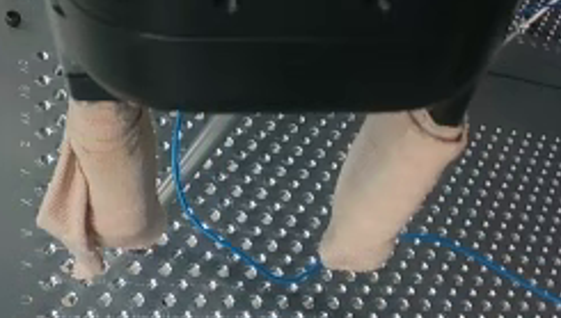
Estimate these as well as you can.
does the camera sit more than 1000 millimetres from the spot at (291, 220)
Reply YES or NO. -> NO.
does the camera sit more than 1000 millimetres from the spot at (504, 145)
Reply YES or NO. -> NO.
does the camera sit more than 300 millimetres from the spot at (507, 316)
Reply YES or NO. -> YES.
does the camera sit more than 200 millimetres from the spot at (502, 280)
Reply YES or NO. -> YES.
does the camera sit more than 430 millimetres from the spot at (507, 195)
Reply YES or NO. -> YES.
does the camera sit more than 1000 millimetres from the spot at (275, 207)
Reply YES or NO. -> NO.
